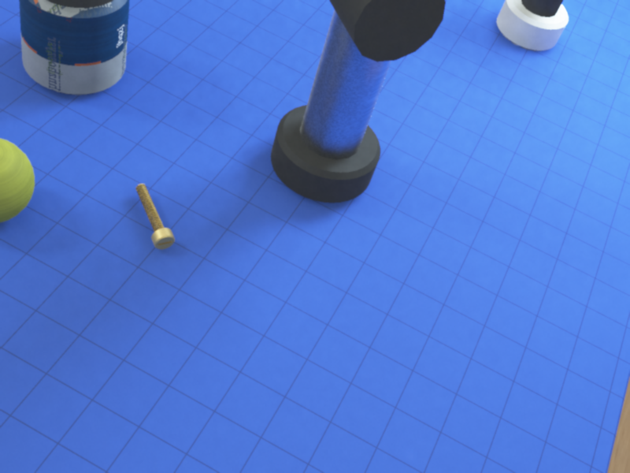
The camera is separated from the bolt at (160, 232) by 23.0 inches.
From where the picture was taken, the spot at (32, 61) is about 25.6 inches away.
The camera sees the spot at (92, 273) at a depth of 22.3 inches.
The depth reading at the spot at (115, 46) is 25.7 inches.
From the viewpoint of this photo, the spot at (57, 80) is 25.7 inches away.
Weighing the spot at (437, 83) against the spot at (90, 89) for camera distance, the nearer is the spot at (90, 89).
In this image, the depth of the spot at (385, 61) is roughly 22.0 inches.
